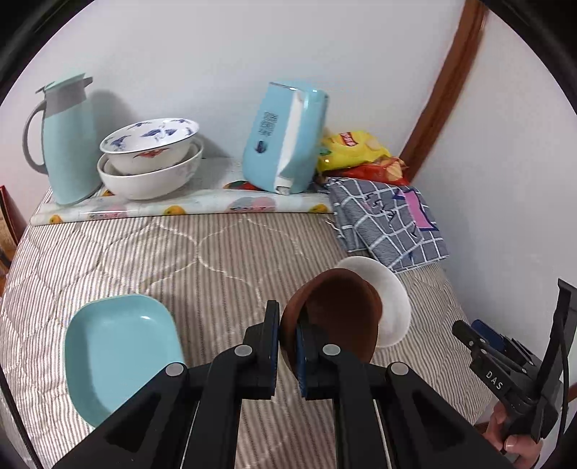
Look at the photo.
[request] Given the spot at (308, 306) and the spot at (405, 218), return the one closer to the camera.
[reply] Going with the spot at (308, 306).
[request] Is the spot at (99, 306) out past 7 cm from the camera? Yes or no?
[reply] Yes
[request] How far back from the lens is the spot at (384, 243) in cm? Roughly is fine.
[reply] About 32 cm.
